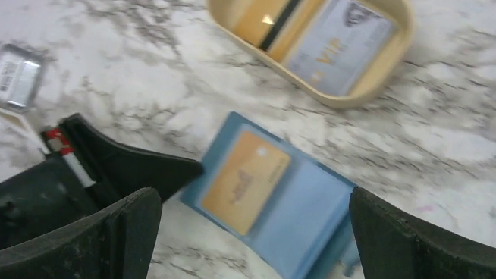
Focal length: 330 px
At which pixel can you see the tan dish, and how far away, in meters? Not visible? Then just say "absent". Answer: <343, 99>, 0.260 m
